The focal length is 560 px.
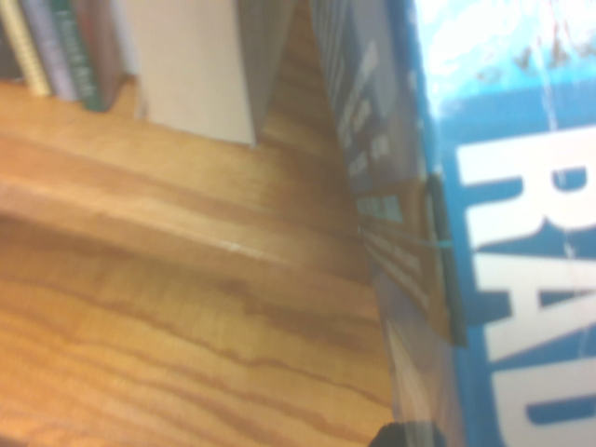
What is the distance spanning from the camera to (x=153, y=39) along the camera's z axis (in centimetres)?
18.8

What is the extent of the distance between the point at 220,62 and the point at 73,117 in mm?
60

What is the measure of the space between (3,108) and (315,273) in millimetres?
125

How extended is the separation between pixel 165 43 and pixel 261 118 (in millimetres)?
50

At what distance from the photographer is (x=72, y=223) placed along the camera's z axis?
0.190 meters

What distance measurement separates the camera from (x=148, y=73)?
199mm

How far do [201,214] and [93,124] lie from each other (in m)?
0.055

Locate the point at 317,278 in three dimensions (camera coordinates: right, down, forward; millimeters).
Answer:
(6, 21, 193)

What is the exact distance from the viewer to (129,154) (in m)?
0.204

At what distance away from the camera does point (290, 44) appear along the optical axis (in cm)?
26.2

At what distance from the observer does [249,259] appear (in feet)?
0.628

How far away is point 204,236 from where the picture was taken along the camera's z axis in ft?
0.625

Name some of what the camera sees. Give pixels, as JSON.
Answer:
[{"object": "shelf", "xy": [169, 279]}]

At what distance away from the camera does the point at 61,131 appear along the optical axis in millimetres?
203

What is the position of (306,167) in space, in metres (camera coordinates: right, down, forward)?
(0.003, -0.020, 0.220)
